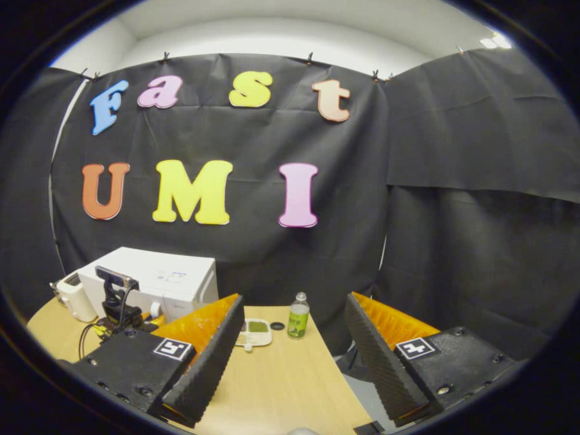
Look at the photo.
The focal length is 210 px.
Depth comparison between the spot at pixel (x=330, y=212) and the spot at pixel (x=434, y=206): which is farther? The spot at pixel (x=330, y=212) is the more distant one.
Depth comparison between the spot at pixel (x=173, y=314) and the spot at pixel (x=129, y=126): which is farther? The spot at pixel (x=129, y=126) is the more distant one.
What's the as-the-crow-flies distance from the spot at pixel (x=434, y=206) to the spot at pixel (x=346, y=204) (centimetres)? Around 40.1 cm.
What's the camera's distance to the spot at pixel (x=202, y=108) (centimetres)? The depth is 76.3 cm.
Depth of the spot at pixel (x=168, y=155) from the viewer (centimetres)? The spot at pixel (x=168, y=155) sits about 75.8 cm away.
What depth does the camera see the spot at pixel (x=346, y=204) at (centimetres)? Its depth is about 92.1 cm.
